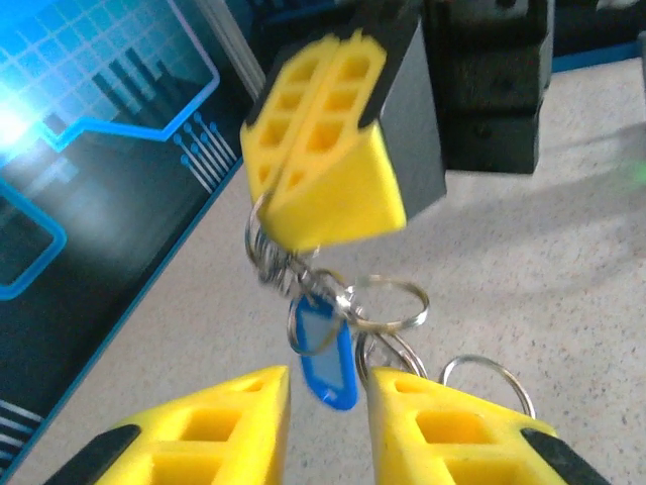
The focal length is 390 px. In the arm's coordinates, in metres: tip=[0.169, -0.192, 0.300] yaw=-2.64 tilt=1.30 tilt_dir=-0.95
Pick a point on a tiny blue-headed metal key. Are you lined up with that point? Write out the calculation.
Tiny blue-headed metal key: pixel (328, 369)
Going straight down, the gripper lands: below the image
Error right in the image ≈ -0.006 m
Error up in the image ≈ 0.012 m
Image right, in the arm's axes = (cos(yaw), sin(yaw)) = (cos(-2.64), sin(-2.64)) = (-0.877, -0.481)
Image up, in the arm's axes = (-sin(yaw), cos(yaw)) = (0.481, -0.877)
Move = error right × image right + error up × image up = -0.006 × (-0.877, -0.481) + 0.012 × (0.481, -0.877) = (0.011, -0.008) m
Goal = tip + move = (0.169, -0.192) + (0.011, -0.008) = (0.180, -0.200) m
Length of the move = √(0.011² + (-0.008)²) = 0.014 m
Lined up (within 0.02 m)? 0.014 < 0.02, so yes
